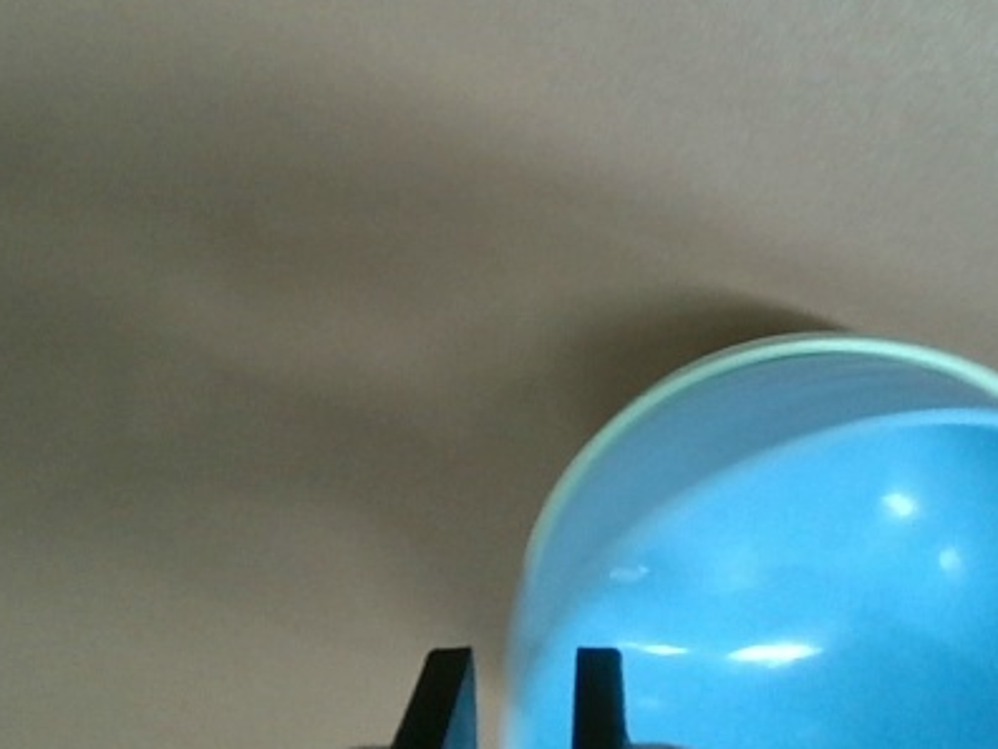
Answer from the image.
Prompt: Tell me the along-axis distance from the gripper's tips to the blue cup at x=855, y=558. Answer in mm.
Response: Still 85 mm.

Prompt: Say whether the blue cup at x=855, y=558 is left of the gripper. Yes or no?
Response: No

